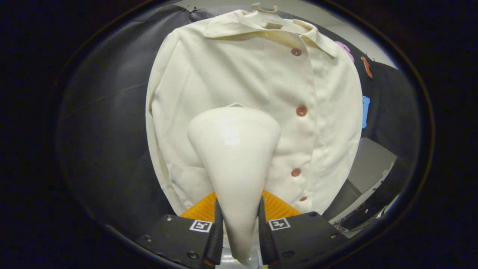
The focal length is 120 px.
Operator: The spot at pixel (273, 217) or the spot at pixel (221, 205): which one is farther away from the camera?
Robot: the spot at pixel (221, 205)
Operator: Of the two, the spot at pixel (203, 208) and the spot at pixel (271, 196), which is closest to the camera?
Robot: the spot at pixel (203, 208)
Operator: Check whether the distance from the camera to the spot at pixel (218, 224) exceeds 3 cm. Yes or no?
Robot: yes
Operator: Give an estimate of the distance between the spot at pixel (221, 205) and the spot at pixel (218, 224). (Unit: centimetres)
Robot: 3.3 cm
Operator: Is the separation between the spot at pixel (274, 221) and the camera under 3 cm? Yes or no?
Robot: no
